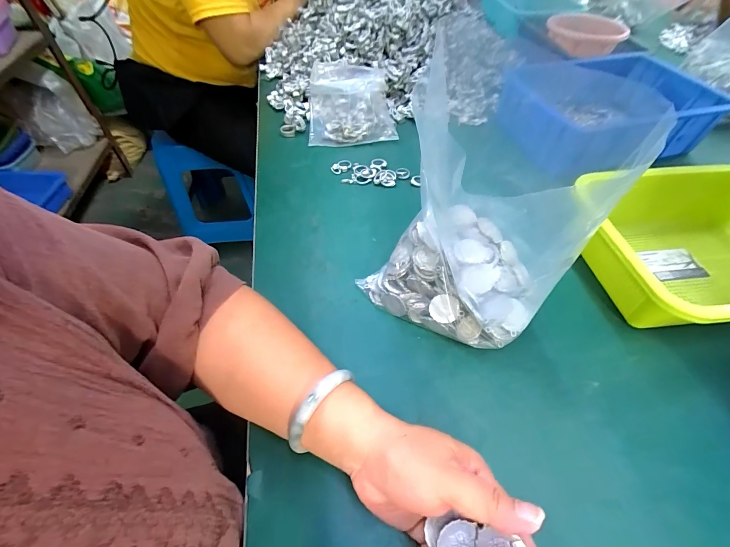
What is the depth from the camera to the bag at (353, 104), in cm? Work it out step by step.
Opposite edges: (309, 134), (398, 134)
Real size across the view ≈ 14.8 cm
Apparent size = 398 - 309 = 89 px
Focal length ≈ 330 px
Depth = focal length · real size / apparent size = 330 · 14.8 / 89 = 54.9 cm
